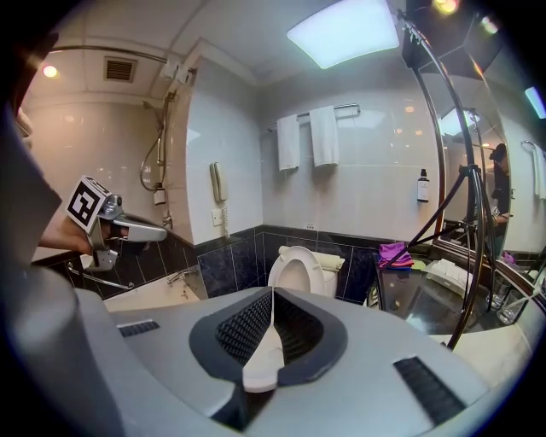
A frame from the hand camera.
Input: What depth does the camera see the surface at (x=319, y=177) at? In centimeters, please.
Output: About 74.4 centimeters
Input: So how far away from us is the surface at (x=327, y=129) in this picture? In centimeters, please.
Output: About 57.7 centimeters
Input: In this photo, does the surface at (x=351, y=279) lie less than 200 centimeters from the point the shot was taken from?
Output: Yes
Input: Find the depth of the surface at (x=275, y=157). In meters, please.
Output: About 0.883 meters
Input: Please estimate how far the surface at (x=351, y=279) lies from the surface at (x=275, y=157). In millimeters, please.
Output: About 994 millimeters
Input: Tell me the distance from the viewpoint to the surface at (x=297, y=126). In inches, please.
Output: About 26.8 inches
